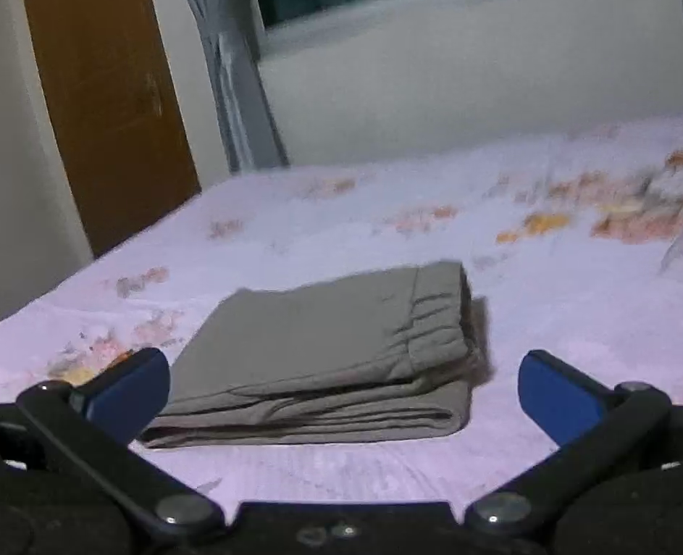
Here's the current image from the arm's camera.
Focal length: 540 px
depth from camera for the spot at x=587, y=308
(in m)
around 0.49 m
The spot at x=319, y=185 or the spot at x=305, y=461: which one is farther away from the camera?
the spot at x=319, y=185
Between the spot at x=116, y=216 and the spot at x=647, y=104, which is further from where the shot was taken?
the spot at x=116, y=216
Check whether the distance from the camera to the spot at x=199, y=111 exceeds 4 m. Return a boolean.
false
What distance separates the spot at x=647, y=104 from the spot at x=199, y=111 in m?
around 1.69 m
